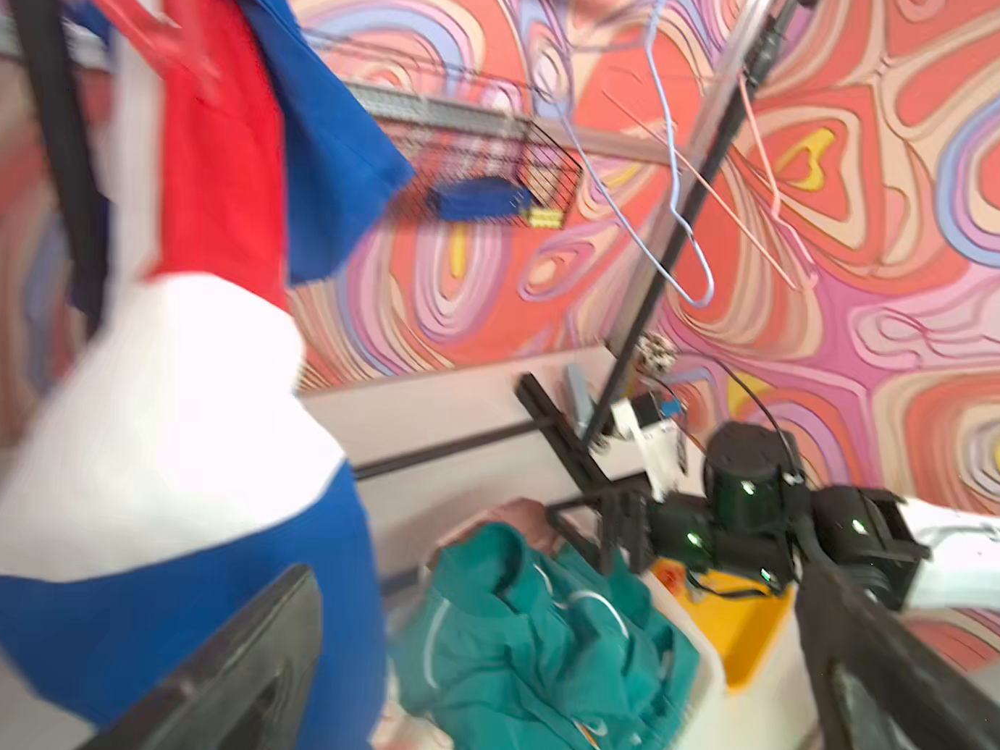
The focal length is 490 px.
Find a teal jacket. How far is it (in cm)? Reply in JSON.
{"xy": [543, 662], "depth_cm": 43.5}
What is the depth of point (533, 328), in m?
1.06
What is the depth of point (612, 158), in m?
0.93
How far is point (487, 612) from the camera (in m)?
0.45
